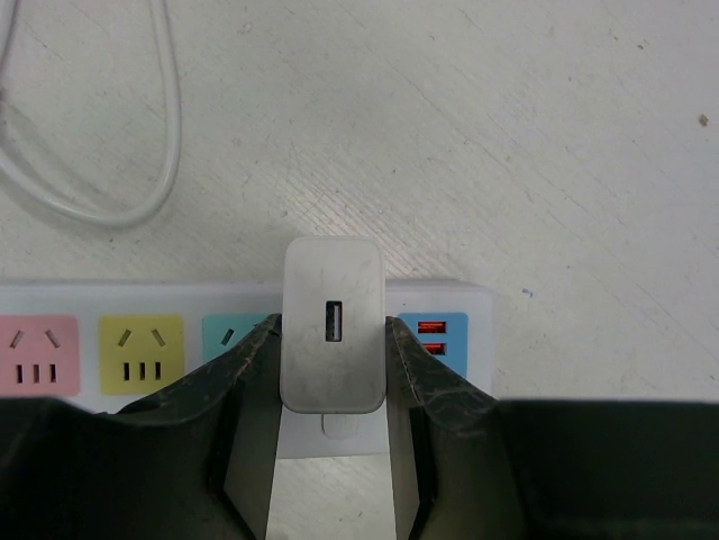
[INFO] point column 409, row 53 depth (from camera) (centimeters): 22.1
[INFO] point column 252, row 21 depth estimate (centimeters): 20.9
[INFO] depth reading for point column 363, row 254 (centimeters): 13.8
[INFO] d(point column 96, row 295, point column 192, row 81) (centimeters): 10.8
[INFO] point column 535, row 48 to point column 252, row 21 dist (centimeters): 14.6
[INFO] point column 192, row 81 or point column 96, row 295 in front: point column 96, row 295
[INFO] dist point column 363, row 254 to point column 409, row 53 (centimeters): 13.6
